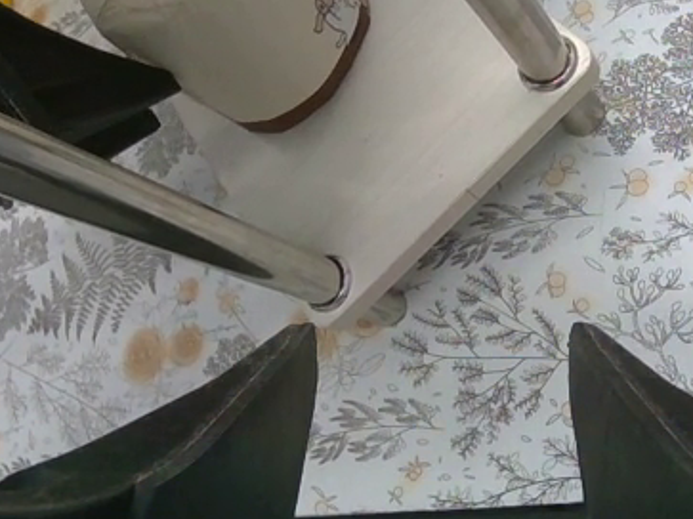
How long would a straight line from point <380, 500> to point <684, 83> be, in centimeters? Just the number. 28.4
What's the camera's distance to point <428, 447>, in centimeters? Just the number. 41.4
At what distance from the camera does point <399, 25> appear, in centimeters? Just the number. 41.8
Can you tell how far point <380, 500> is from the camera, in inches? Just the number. 16.6
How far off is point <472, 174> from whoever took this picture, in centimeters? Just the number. 36.7
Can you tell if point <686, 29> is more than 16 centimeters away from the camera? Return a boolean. true
